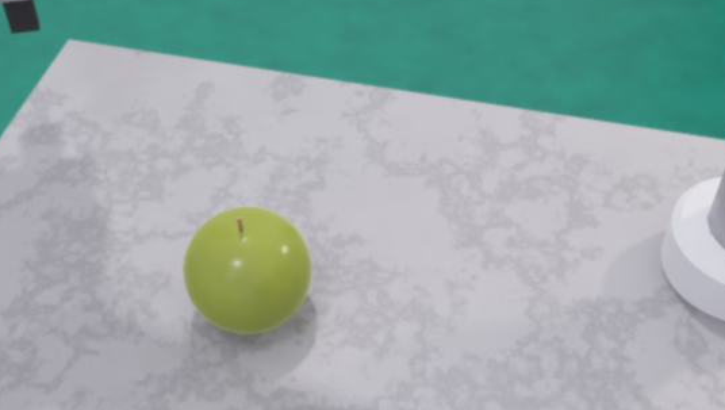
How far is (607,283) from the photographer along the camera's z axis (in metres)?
0.558

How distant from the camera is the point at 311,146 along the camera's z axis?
25.00 inches

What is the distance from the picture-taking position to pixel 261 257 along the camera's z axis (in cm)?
49.8

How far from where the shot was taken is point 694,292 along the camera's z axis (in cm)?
53.7

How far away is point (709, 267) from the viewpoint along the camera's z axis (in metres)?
0.522

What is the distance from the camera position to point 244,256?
497 millimetres

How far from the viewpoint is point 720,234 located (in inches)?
20.76

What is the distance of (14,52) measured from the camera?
166.7 centimetres
